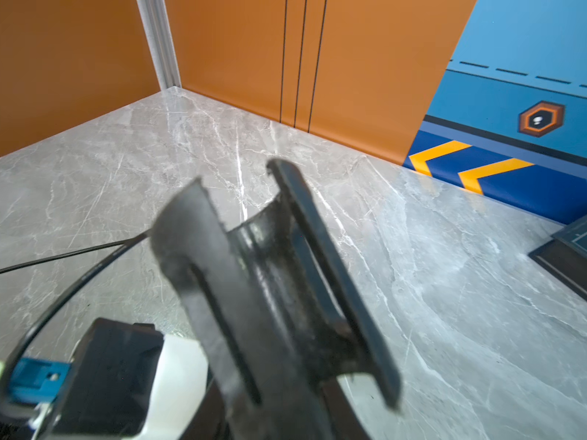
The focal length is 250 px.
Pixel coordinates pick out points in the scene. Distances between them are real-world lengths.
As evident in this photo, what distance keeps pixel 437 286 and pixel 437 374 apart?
92mm

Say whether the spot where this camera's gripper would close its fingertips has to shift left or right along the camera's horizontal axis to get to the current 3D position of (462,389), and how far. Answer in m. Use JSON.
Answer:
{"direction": "right", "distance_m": 0.155}

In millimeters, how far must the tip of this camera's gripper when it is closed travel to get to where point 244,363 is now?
37

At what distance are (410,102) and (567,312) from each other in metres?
0.321

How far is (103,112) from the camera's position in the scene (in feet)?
1.749

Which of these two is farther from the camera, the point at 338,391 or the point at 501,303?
the point at 501,303

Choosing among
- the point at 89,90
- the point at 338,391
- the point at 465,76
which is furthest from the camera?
the point at 89,90

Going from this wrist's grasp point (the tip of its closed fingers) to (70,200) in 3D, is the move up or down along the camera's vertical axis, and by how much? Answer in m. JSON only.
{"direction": "up", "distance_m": 0.075}

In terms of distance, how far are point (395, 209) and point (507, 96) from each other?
20.7 cm

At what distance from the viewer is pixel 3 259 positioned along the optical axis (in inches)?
10.31

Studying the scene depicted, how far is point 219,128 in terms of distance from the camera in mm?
490

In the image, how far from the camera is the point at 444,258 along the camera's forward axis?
32.8 centimetres

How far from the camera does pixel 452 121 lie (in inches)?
16.17

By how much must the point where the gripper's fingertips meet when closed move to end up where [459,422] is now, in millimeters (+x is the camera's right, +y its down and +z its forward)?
(142, 106, 121)

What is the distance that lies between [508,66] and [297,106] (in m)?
0.331

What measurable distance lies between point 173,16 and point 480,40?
59.6 centimetres

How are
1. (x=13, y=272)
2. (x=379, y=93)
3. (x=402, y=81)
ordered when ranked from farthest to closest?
(x=379, y=93) > (x=402, y=81) > (x=13, y=272)

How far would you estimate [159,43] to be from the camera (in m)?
0.572

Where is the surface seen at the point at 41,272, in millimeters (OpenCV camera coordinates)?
(-285, 55, 258)

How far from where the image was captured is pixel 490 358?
25.4cm

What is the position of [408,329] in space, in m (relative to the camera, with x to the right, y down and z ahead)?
(0.115, 0.104, 0.263)

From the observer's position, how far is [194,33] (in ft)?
1.766

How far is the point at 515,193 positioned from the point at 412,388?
0.370 meters

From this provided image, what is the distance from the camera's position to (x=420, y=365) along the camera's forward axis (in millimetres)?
242

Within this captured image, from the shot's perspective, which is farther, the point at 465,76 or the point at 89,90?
the point at 89,90

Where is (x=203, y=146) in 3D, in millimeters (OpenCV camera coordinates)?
(-170, -129, 446)

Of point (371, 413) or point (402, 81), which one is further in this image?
point (402, 81)
